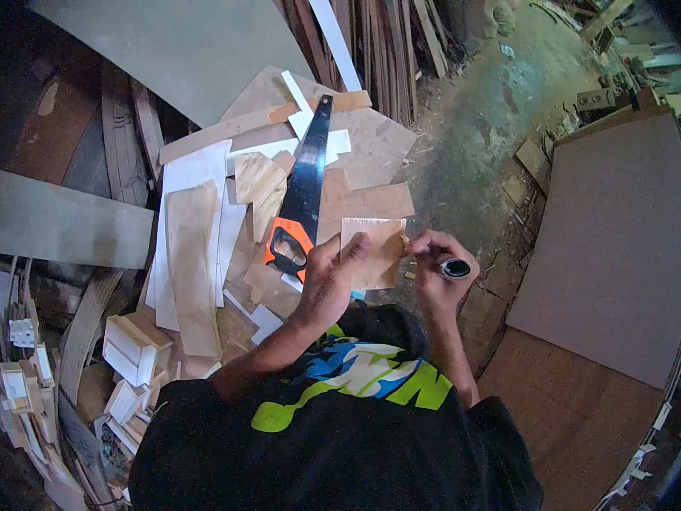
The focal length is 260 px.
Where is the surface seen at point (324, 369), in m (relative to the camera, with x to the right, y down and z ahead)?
(-0.021, 0.148, 0.316)

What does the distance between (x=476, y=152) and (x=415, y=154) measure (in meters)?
0.41

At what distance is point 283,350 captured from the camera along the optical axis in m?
0.30

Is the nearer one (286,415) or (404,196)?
(286,415)

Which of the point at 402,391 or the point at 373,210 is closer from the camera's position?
the point at 402,391

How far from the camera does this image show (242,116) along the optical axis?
639 mm

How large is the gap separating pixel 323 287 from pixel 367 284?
0.07 m

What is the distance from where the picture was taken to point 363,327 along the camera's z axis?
16.99 inches

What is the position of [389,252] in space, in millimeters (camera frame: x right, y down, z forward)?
(55, -3, 292)

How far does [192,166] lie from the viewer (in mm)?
636

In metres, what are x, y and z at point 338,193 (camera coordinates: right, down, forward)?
(-0.004, -0.155, 0.649)

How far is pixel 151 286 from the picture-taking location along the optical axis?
24.93 inches

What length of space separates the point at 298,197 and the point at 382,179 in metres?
0.22

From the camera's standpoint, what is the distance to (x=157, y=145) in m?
0.62

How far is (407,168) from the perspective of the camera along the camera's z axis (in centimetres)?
140.6

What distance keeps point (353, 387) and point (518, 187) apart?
1.67 m

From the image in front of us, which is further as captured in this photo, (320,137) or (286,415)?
(320,137)

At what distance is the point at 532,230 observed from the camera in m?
1.33

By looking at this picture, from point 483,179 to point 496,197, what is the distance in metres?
0.14

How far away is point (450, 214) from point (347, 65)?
0.97 m

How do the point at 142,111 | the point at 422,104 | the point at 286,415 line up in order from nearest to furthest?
the point at 286,415 → the point at 142,111 → the point at 422,104

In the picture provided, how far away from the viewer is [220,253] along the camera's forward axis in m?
0.65

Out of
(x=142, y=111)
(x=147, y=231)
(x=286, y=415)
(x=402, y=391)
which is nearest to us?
(x=286, y=415)
